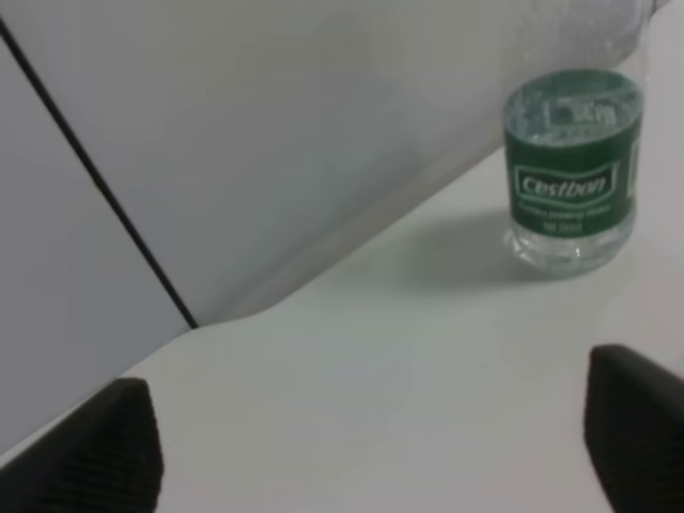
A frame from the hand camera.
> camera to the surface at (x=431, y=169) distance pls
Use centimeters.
43.0
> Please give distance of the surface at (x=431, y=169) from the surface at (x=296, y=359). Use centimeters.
18.0
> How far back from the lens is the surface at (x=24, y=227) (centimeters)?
29.7
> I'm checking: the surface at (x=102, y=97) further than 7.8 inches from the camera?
Yes
